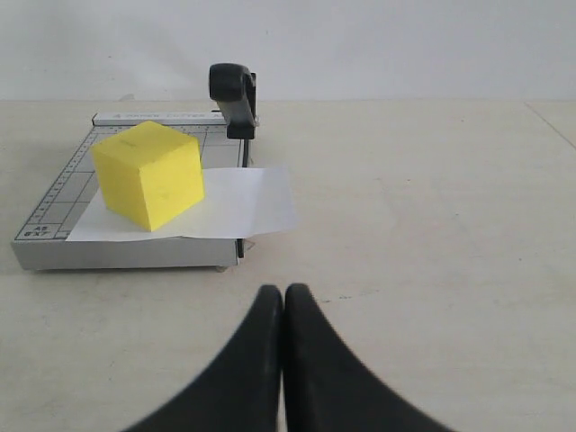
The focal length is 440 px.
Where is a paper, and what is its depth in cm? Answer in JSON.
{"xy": [247, 202], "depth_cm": 39.7}
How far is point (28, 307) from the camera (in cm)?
35.1
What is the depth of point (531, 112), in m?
0.63
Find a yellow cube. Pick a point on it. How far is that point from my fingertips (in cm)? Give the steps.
Where the fingertips would meet: pixel (283, 317), depth: about 12.1 cm
Yellow cube: pixel (148, 166), depth: about 33.7 cm
Forward = object depth - fingertip depth = 33.7 - 12.1 = 21.6 cm
Right of the fingertips: about -10.2 cm
Down from the fingertips: about -5.2 cm
Total distance = sqrt(forward^2 + right^2 + down^2) = sqrt(21.6^2 + (-10.2)^2 + (-5.2)^2) = 24.4 cm
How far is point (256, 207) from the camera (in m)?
0.39
